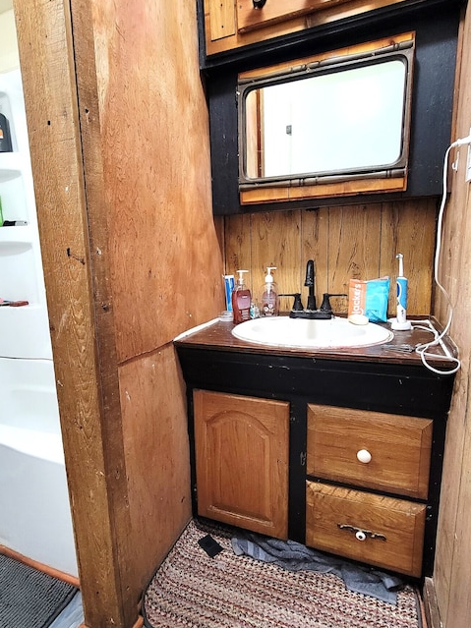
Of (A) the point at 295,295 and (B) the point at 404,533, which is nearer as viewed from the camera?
(B) the point at 404,533

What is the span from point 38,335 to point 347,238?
1.81 meters

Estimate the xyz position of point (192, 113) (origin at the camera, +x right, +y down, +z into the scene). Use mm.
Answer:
(-172, -776, 1354)

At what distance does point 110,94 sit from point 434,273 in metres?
1.28

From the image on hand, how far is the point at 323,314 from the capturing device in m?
1.48

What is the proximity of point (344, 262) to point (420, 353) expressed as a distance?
0.60m

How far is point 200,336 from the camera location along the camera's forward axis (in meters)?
1.33

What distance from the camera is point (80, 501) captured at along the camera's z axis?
964 mm

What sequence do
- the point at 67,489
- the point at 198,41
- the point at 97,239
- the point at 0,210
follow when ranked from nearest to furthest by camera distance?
the point at 97,239
the point at 67,489
the point at 198,41
the point at 0,210

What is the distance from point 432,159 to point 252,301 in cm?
87

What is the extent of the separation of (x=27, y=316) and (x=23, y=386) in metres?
0.45

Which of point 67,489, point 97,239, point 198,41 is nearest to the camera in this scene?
point 97,239

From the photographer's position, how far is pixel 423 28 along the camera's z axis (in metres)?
1.19

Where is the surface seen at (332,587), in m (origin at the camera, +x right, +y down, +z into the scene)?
(0.33, 0.95, 1.21)

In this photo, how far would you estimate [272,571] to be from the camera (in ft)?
4.17

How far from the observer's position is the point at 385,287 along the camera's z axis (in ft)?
4.66

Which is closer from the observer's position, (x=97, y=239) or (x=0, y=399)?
(x=97, y=239)

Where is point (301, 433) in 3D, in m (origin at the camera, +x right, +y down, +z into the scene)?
(0.23, 0.42, 1.22)

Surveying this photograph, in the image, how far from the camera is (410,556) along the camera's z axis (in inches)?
45.8

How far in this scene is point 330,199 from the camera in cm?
138

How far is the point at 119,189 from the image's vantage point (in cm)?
95

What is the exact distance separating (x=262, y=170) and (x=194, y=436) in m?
1.13

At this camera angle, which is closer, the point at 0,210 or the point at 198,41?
the point at 198,41
